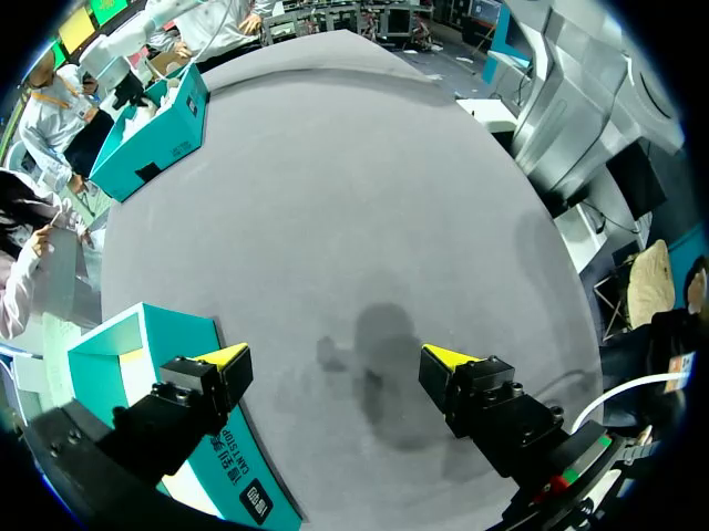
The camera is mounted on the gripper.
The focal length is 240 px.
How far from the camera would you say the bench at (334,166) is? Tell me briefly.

Around 37 cm.

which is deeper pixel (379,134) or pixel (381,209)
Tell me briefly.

Pixel (379,134) is deeper.

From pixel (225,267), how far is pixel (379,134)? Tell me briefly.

It comes to 35 cm.

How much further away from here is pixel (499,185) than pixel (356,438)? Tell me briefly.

About 10 cm.

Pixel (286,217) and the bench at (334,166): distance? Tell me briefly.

Roughly 12 cm.

